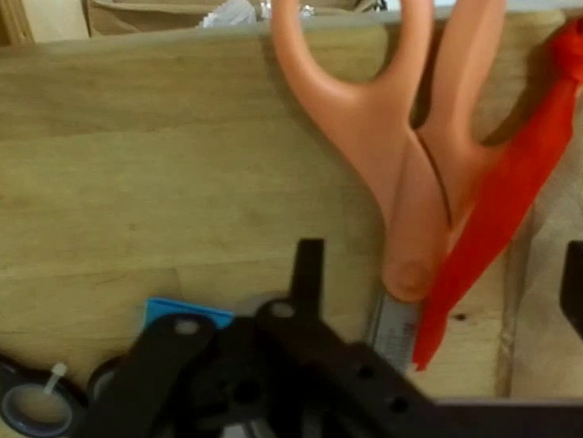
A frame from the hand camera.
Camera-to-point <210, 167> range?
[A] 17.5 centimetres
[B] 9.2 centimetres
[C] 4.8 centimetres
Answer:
[A] 17.5 centimetres
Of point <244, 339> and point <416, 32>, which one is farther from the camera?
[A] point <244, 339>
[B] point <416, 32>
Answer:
[B] point <416, 32>
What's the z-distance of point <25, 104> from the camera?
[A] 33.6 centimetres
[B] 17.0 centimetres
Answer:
[B] 17.0 centimetres
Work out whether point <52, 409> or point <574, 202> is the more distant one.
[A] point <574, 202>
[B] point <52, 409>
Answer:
[B] point <52, 409>
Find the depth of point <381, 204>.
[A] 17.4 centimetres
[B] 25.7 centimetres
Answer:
[A] 17.4 centimetres
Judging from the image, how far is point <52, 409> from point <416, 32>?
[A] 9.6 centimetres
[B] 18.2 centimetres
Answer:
[B] 18.2 centimetres
